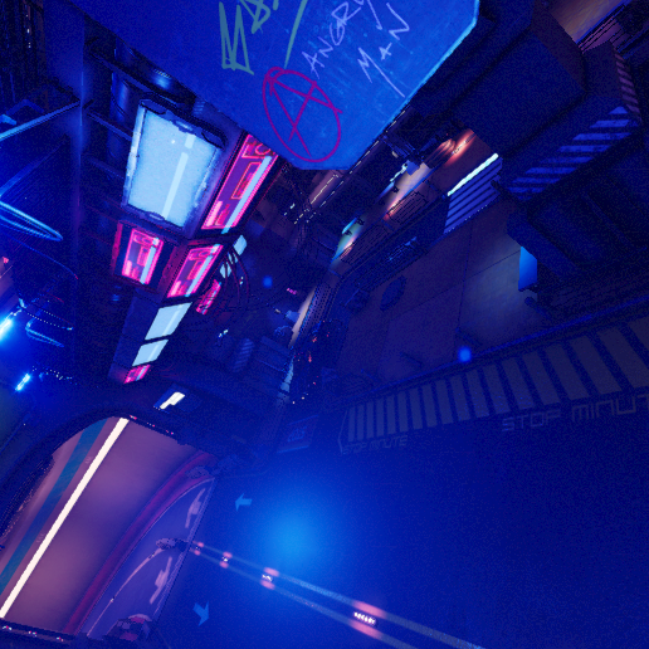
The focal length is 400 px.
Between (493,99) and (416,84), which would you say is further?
(493,99)

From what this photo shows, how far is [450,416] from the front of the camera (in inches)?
513

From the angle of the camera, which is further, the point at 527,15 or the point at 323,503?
the point at 323,503

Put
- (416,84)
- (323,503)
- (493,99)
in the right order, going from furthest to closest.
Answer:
(323,503) > (493,99) > (416,84)

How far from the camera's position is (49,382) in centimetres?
2386

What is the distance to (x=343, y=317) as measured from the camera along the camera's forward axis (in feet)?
87.7

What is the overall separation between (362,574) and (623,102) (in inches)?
565

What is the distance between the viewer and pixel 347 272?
30885mm

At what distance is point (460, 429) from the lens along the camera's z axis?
12355mm

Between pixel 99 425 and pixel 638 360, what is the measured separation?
37.9 meters

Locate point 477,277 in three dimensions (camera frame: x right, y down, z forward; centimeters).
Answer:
(602, -186, 1532)

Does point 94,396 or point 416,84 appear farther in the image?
point 94,396

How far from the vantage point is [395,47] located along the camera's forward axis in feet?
18.3

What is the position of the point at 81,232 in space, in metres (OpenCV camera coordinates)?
(-7.38, -2.85, 12.78)

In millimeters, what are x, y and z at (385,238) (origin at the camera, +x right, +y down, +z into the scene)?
(4239, -5902, 27057)

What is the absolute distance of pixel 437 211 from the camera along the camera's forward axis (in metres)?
22.3

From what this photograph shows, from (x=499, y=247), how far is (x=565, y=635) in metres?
11.9

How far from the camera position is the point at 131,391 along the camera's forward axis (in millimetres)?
28187

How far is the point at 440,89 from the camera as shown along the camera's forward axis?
8.54 meters

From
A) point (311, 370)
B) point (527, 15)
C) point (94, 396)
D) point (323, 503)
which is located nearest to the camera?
point (527, 15)

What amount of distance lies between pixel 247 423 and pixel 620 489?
26098 millimetres

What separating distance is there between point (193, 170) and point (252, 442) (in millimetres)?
23720

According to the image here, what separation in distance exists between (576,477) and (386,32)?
9.34m
